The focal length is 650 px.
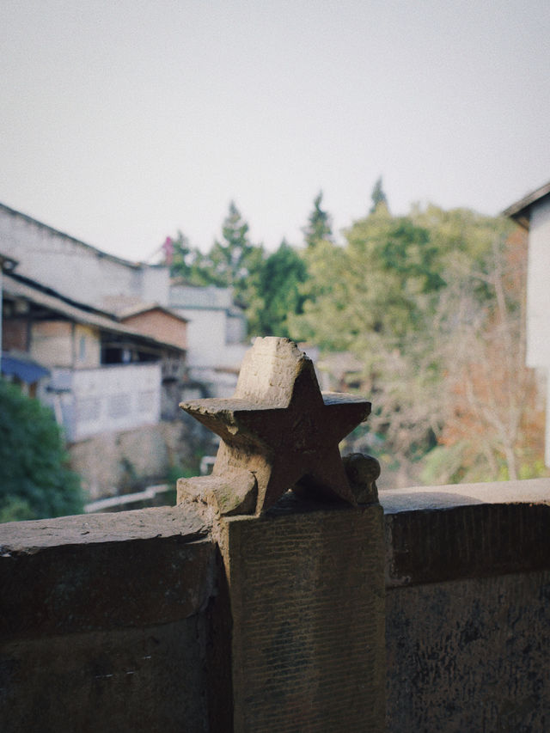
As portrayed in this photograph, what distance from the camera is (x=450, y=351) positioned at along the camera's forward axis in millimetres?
17078

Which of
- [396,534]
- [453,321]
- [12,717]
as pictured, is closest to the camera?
[12,717]

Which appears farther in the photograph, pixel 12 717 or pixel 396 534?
pixel 396 534

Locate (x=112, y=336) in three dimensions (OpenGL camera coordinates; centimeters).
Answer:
(-415, 77, -1655)

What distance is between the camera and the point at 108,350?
17188mm

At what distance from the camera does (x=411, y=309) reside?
21.8 meters

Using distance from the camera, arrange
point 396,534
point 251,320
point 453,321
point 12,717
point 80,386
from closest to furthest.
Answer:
point 12,717 < point 396,534 < point 80,386 < point 453,321 < point 251,320

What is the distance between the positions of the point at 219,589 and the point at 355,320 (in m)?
21.5

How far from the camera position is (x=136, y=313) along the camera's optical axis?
18938 millimetres

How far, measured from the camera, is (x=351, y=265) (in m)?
23.1

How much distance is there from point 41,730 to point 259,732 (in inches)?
18.8

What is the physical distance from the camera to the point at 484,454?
15562 mm

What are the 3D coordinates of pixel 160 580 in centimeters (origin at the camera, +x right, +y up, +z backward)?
(-26, -49, -148)

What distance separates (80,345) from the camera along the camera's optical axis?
15.4 metres

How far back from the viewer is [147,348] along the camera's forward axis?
1864 centimetres

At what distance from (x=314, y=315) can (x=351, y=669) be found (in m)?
22.7

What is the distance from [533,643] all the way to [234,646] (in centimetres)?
96

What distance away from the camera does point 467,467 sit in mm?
16234

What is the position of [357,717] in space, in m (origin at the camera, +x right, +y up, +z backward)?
(0.20, -0.85, -1.57)

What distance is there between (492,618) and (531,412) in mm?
14463

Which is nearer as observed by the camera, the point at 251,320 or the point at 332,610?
the point at 332,610

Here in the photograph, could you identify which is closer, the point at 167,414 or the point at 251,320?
the point at 167,414

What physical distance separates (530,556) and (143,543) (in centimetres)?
110
